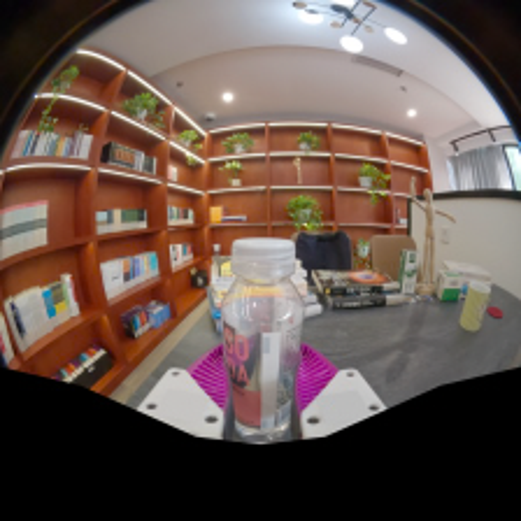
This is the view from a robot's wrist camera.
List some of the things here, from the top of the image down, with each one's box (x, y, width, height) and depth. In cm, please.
- wooden bookshelf: [0, 49, 433, 346]; 235.9 cm
- green potted plant: [298, 130, 23, 21]; 212.4 cm
- green potted plant: [177, 130, 25, 37]; 194.6 cm
- green potted plant: [221, 133, 33, 21]; 224.7 cm
- green potted plant: [219, 160, 23, 26]; 237.4 cm
- green potted plant: [358, 163, 33, 42]; 207.1 cm
- wooden mannequin figure: [412, 177, 44, 118]; 48.5 cm
- green potted plant: [286, 195, 37, 35]; 231.4 cm
- black office chair: [295, 230, 56, 56]; 110.5 cm
- green and white box: [398, 249, 21, 46]; 47.5 cm

